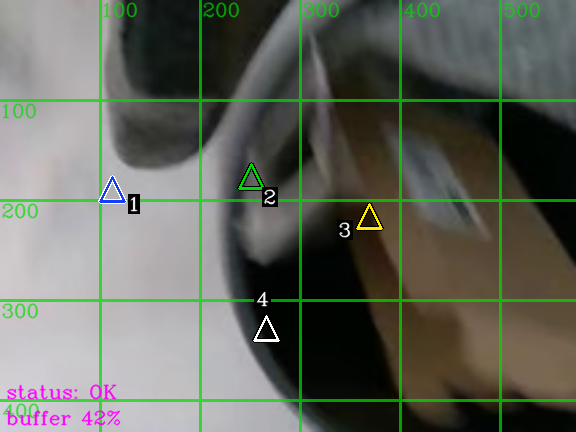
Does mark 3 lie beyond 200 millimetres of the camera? yes
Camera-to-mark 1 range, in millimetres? Mark 1 sits about 682 millimetres away.
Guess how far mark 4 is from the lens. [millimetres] Mark 4 sits about 447 millimetres away.
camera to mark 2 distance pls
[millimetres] 435 millimetres, roughly.
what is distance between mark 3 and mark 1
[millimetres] About 239 millimetres.
